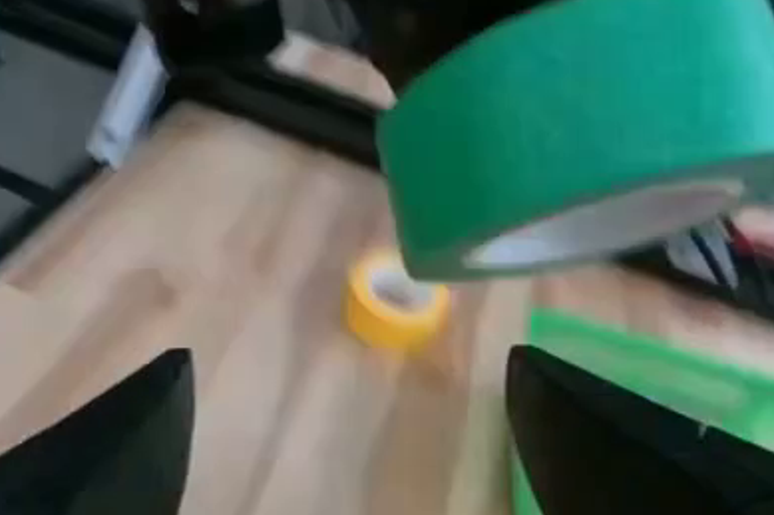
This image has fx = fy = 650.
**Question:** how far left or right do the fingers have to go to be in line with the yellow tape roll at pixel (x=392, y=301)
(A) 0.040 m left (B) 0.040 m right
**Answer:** (B)

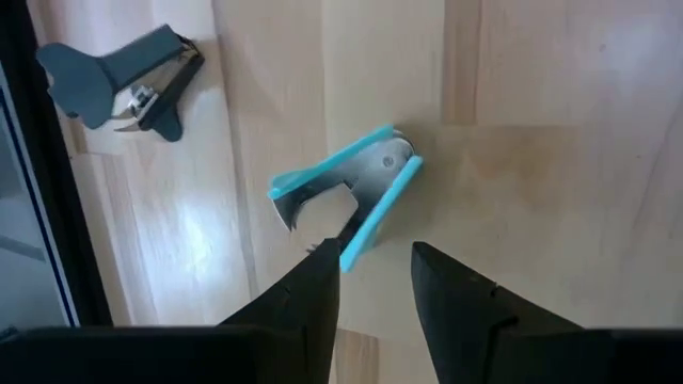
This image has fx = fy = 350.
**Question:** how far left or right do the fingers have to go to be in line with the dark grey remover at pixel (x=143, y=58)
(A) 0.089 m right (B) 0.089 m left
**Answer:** (B)

